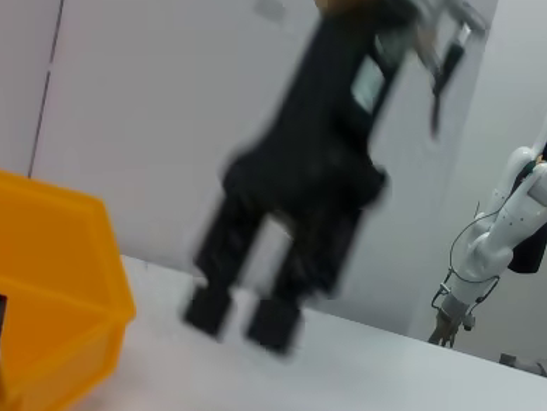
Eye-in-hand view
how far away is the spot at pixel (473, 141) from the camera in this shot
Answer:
97.5 inches
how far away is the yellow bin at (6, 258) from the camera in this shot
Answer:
20.2 inches
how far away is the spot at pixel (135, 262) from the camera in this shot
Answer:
32.0 inches
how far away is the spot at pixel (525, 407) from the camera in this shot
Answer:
26.2 inches
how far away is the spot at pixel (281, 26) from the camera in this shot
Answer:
30.9 inches
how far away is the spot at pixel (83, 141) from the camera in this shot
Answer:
32.7 inches
